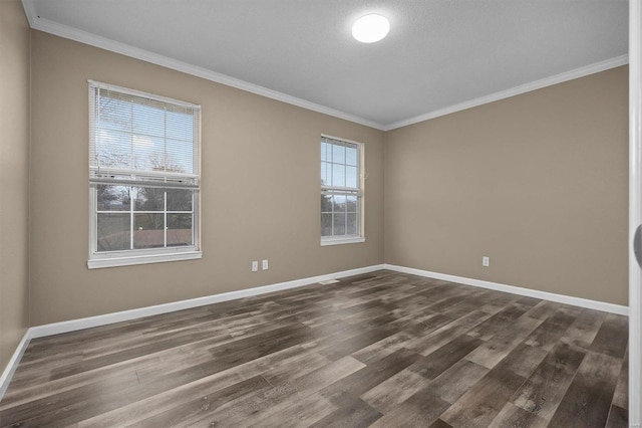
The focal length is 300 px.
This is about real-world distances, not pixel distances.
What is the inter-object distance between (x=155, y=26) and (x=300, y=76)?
1510mm

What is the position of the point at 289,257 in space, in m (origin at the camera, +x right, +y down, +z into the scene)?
(-0.44, 0.60, 4.10)

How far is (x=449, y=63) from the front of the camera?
317cm

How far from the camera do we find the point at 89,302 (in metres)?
2.68

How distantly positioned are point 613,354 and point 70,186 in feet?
15.0

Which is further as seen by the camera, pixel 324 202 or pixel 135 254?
pixel 324 202

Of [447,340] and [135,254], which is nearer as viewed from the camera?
[447,340]

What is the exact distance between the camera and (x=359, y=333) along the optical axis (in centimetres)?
258

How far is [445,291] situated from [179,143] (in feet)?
12.2

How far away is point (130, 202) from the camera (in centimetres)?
295

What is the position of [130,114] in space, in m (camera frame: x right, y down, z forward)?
(-1.86, -0.98, 2.90)

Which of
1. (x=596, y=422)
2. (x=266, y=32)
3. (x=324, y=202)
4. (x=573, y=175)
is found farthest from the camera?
(x=324, y=202)

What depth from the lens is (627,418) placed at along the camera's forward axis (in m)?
1.52

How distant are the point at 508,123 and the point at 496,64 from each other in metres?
0.99

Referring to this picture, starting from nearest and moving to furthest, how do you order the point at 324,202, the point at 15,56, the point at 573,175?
the point at 15,56, the point at 573,175, the point at 324,202

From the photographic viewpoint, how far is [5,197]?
1.85 meters

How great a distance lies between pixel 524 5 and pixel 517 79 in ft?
4.83

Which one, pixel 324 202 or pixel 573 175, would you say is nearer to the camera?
pixel 573 175

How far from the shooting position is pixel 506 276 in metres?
3.89

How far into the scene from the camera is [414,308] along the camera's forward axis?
321cm

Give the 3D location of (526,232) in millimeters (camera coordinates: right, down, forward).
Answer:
(2576, 233, 3727)

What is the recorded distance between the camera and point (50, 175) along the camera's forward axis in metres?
2.53

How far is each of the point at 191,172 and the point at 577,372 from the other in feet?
12.2
